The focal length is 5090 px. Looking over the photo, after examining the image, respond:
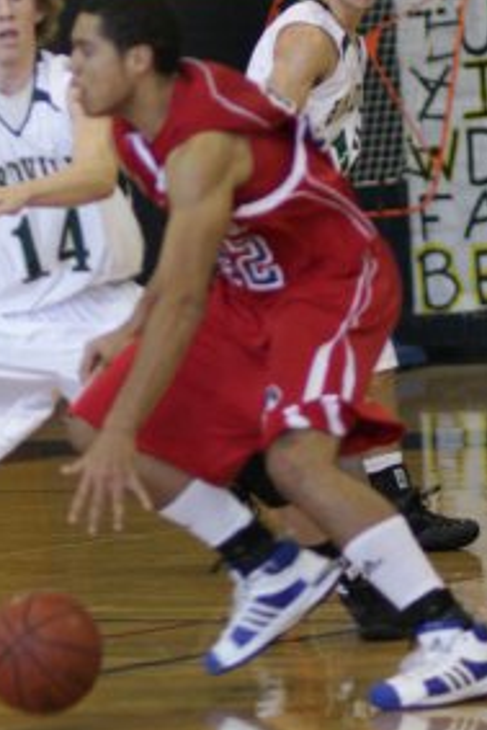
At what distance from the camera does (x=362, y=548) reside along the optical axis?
33.9 ft

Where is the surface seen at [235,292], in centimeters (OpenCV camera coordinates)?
(-2, -15, 1084)

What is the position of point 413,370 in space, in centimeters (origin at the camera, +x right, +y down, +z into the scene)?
(86, 3, 2592)

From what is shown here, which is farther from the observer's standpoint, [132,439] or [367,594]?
[367,594]

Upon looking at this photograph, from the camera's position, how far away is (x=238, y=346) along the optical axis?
35.2 ft

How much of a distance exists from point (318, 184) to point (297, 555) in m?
0.89

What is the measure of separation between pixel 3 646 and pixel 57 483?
8.45 m

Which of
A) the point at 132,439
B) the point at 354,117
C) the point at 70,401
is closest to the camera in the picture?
the point at 132,439

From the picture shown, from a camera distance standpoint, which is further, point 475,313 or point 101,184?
point 475,313

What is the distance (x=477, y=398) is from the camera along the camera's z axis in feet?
75.5

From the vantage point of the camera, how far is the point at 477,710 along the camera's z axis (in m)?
10.4

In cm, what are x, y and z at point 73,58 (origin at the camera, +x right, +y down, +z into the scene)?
(-34, -62, 1026)

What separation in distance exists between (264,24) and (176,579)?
503 inches

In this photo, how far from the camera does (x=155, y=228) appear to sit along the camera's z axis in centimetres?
2639

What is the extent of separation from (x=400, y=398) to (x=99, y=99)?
1335 centimetres

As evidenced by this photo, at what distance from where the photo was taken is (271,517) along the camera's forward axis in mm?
15584

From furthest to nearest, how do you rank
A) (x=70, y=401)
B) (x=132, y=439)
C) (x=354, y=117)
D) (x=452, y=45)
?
(x=452, y=45) > (x=354, y=117) > (x=70, y=401) > (x=132, y=439)

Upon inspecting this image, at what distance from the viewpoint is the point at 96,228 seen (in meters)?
12.1

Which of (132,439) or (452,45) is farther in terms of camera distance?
(452,45)

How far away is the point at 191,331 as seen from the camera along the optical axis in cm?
1003

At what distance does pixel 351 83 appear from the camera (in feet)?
46.7

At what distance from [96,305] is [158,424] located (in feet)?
4.25

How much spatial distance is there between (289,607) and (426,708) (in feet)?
1.82
